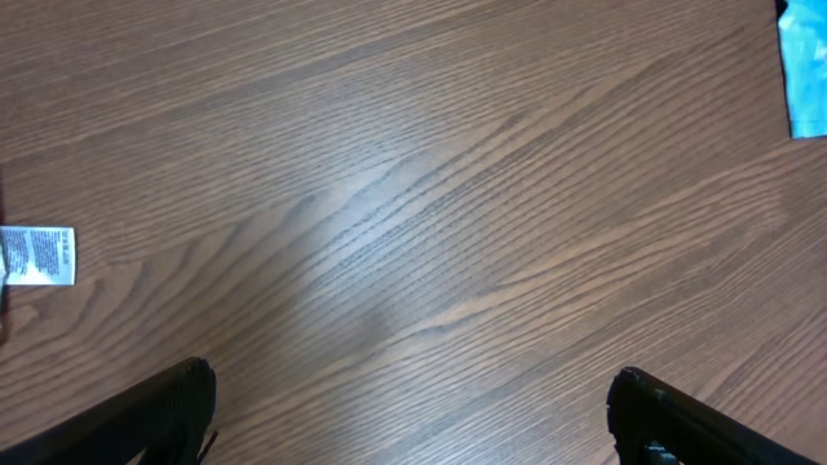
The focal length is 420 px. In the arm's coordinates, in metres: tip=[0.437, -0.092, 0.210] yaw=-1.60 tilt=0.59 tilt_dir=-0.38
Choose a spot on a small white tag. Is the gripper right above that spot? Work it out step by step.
Small white tag: at (39, 247)
Going straight down, the gripper lands at: (346, 305)
Error right in the picture ≈ -0.193 m
Error up in the picture ≈ 0.036 m
Picture right, in the arm's axes = (cos(yaw), sin(yaw)) = (cos(-1.60), sin(-1.60)) = (-0.029, -1.000)
Picture up, in the arm's axes = (-sin(yaw), cos(yaw)) = (1.000, -0.029)
Move = error right × picture right + error up × picture up = -0.193 × (-0.029, -1.000) + 0.036 × (1.000, -0.029) = (0.042, 0.192) m
Target = tip + move = (0.437, -0.092) + (0.042, 0.192) = (0.479, 0.100) m
Length of the move = √(0.042² + 0.192²) = 0.197 m
Lined up (within 0.02 m)? 0.197 ≥ 0.02, so no
